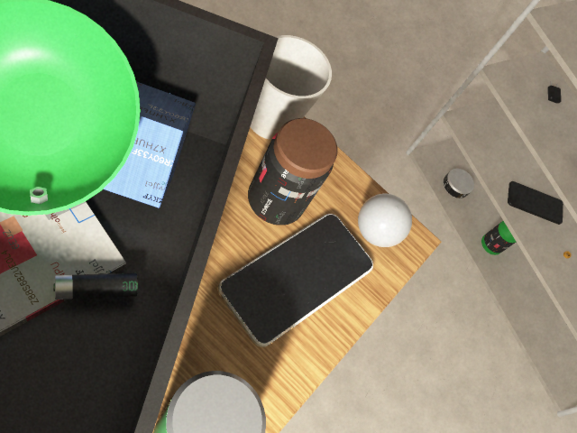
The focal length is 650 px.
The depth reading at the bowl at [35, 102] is 21.6 inches.
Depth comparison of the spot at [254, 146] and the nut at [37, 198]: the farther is the spot at [254, 146].
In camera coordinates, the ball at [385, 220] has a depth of 26.0 inches.
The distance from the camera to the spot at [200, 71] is 24.1 inches.
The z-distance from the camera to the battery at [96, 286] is 22.2 inches.
